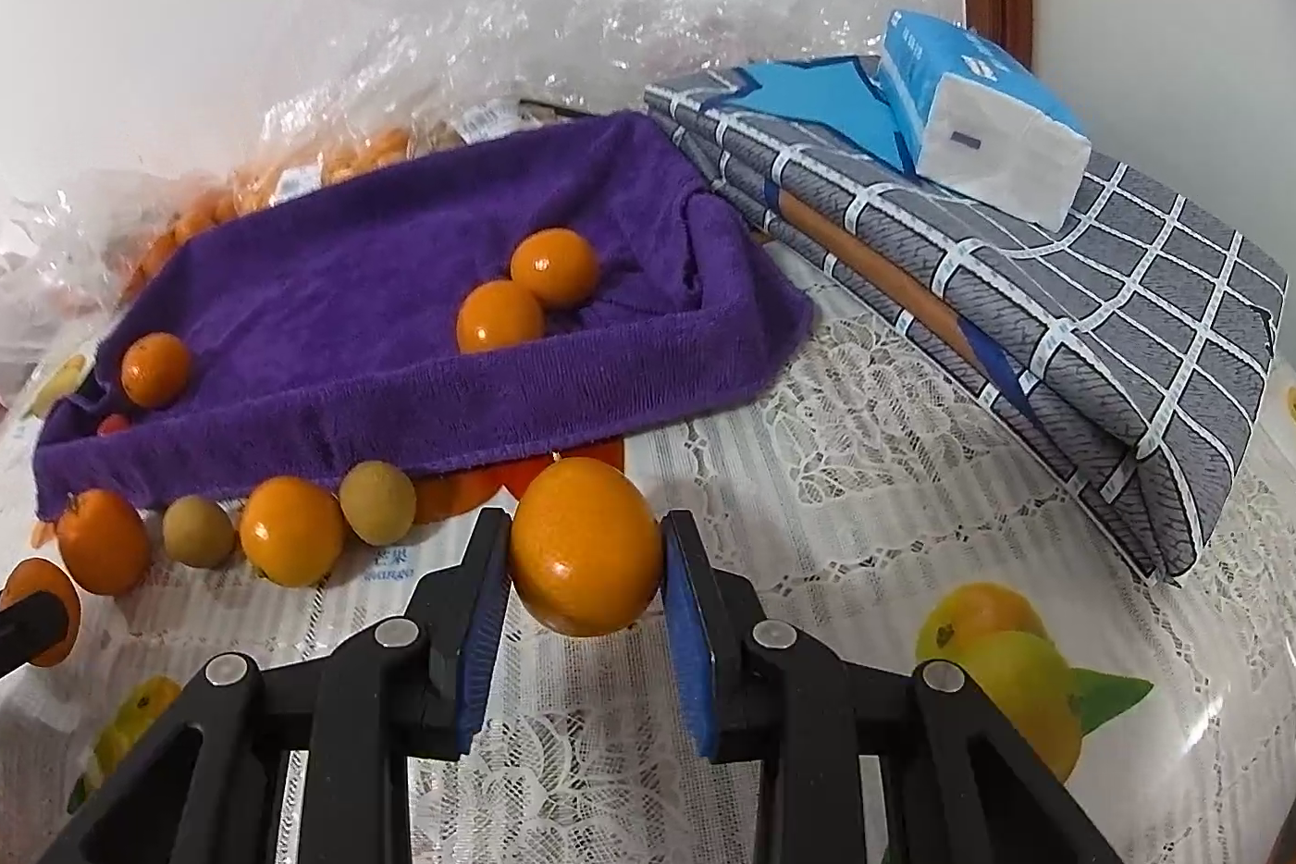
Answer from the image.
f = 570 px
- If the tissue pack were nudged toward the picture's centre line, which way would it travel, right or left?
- left
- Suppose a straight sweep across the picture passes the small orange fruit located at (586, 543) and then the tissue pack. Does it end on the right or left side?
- right
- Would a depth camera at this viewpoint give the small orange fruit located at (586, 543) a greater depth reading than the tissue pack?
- no
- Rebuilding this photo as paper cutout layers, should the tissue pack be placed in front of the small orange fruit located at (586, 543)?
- no
